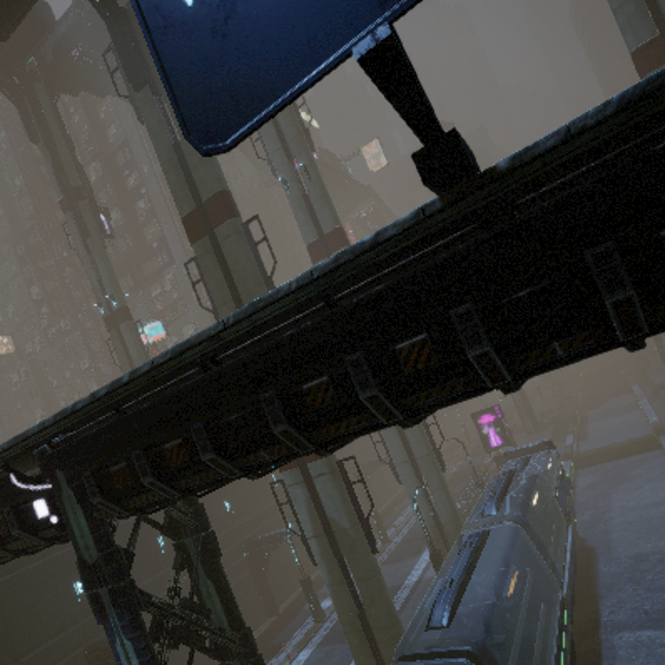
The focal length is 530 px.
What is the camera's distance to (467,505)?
124 feet

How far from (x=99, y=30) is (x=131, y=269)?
26191 millimetres

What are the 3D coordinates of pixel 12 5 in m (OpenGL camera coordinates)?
(-12.22, 12.24, -20.66)

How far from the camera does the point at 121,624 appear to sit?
29.7 feet

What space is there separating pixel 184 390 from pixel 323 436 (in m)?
2.09

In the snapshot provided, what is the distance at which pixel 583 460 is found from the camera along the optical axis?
4602cm

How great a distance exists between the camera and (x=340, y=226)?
29.1 meters

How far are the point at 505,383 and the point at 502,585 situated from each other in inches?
469

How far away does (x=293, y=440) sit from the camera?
7146 mm

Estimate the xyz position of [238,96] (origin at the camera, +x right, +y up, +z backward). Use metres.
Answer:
(-0.77, 1.81, -4.38)

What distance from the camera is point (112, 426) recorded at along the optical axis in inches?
317

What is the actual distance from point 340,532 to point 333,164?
63509 millimetres

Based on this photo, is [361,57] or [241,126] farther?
[241,126]

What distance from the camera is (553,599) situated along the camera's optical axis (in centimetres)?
1767

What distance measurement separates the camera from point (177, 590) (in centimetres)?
1102

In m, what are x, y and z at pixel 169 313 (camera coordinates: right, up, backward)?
(-18.61, 1.97, -59.35)

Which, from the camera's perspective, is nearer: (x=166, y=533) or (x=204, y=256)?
(x=166, y=533)

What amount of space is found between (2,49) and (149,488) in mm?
39658

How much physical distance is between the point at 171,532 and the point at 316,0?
35.6ft

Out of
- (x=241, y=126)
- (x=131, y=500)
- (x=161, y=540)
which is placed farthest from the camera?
(x=161, y=540)

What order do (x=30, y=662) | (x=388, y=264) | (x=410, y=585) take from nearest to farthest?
(x=388, y=264), (x=30, y=662), (x=410, y=585)

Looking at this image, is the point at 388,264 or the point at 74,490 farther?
the point at 74,490

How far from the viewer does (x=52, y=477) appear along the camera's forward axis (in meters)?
9.62
